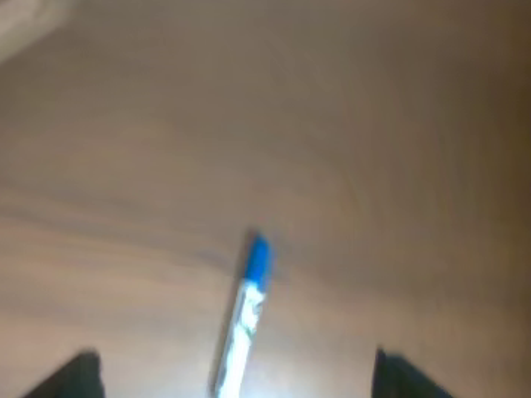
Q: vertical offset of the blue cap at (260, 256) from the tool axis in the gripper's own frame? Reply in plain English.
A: In the gripper's frame, the vertical correction needed to align with the blue cap at (260, 256) is 140 mm down.
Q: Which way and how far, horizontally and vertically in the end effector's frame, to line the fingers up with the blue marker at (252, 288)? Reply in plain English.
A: The gripper should go 8 mm right and 161 mm down.
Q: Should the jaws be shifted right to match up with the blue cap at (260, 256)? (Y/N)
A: Y
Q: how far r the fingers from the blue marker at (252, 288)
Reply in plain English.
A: Looks like 302 mm.
